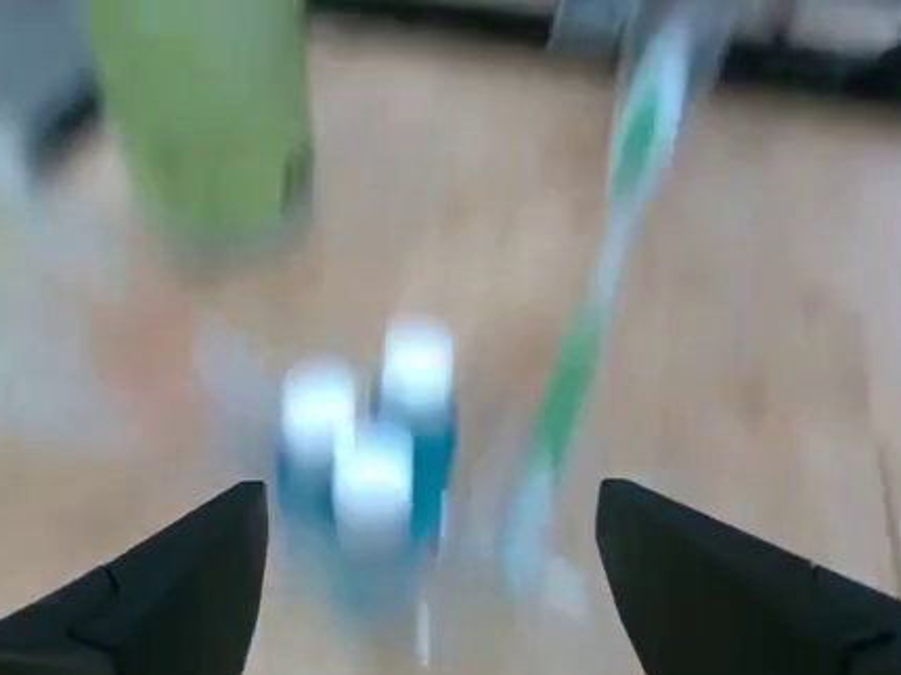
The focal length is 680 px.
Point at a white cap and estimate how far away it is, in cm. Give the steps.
Location: (306, 430)
Endpoints: (281, 409), (355, 409)
Size in the image = 355 - 281 = 74 px
Real size: about 2.2 cm
Distance from the camera = focal length * real size / size in the image = 680 * 2.2 / 74 = 20.2 cm
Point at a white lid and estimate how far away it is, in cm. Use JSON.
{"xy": [371, 470], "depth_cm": 18.6}
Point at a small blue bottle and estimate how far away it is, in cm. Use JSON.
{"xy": [413, 397], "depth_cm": 20.4}
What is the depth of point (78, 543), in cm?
27.6
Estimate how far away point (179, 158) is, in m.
0.33
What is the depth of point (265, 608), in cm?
25.9
